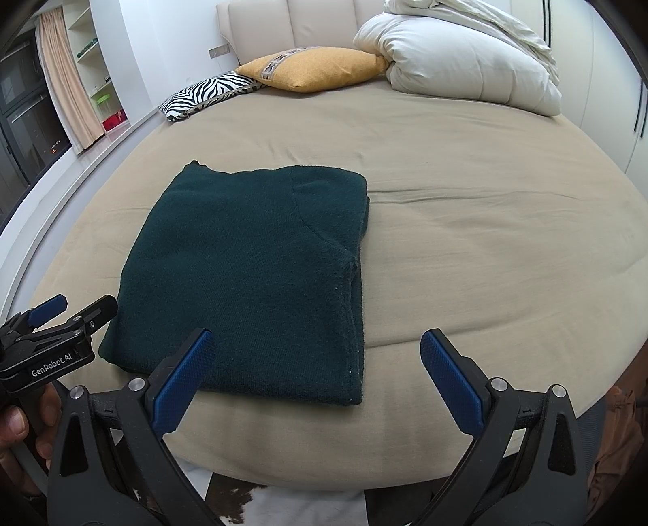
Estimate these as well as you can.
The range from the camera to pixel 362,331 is 184mm.
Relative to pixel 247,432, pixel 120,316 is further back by 40mm.
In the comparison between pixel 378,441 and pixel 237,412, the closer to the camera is pixel 378,441.
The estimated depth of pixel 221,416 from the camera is 157mm.
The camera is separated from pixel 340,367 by 159mm.
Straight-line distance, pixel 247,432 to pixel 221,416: 25mm.
